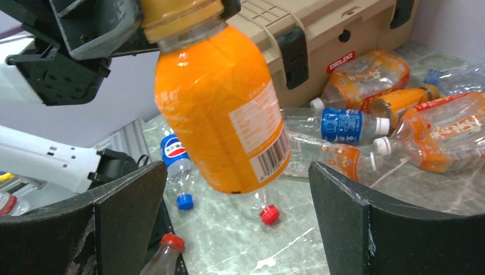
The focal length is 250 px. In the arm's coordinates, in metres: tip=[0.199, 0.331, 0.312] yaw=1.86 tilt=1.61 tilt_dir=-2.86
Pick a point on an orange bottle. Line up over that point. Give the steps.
Orange bottle: at (216, 100)
Going straight down, the gripper lands at: (237, 167)
Offset right in the image ≈ 0.006 m (measured parallel to the ground, though from here the point appears left of the landing spot)
Offset up in the image ≈ 0.002 m
Image right, in the arm's axes = (cos(yaw), sin(yaw)) = (cos(1.86), sin(1.86)) = (-0.285, 0.958)
Image up, in the arm's axes = (-sin(yaw), cos(yaw)) = (-0.958, -0.285)
Move = offset right × image right + offset up × image up = 0.006 × (-0.285, 0.958) + 0.002 × (-0.958, -0.285) = (-0.004, 0.005) m
Goal = tip + move = (0.199, 0.331) + (-0.004, 0.005) = (0.195, 0.336) m
Distance to move = √((-0.004)² + 0.005²) = 0.006 m
Lined up before moving (within 0.02 m)? 0.006 < 0.02, so yes
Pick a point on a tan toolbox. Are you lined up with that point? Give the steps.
Tan toolbox: at (310, 34)
Going straight down, the gripper lands at: (237, 167)
Offset right in the image ≈ 0.090 m
Offset up in the image ≈ 0.333 m
Image right, in the arm's axes = (cos(yaw), sin(yaw)) = (cos(1.86), sin(1.86)) = (-0.285, 0.958)
Image up, in the arm's axes = (-sin(yaw), cos(yaw)) = (-0.958, -0.285)
Move = offset right × image right + offset up × image up = 0.090 × (-0.285, 0.958) + 0.333 × (-0.958, -0.285) = (-0.345, -0.009) m
Goal = tip + move = (0.199, 0.331) + (-0.345, -0.009) = (-0.146, 0.322) m
Distance to move = √((-0.345)² + (-0.009)²) = 0.345 m
Lined up (within 0.02 m)? 0.345 ≥ 0.02, so no
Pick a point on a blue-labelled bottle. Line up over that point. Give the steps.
Blue-labelled bottle: at (339, 125)
Going straight down, the gripper lands at: (237, 167)
Offset right in the image ≈ 0.109 m
Offset up in the image ≈ 0.230 m
Image right, in the arm's axes = (cos(yaw), sin(yaw)) = (cos(1.86), sin(1.86)) = (-0.285, 0.958)
Image up, in the arm's axes = (-sin(yaw), cos(yaw)) = (-0.958, -0.285)
Move = offset right × image right + offset up × image up = 0.109 × (-0.285, 0.958) + 0.230 × (-0.958, -0.285) = (-0.251, 0.039) m
Goal = tip + move = (0.199, 0.331) + (-0.251, 0.039) = (-0.052, 0.370) m
Distance to move = √((-0.251)² + 0.039²) = 0.254 m
Lined up before moving (within 0.02 m)? 0.254 ≥ 0.02, so no
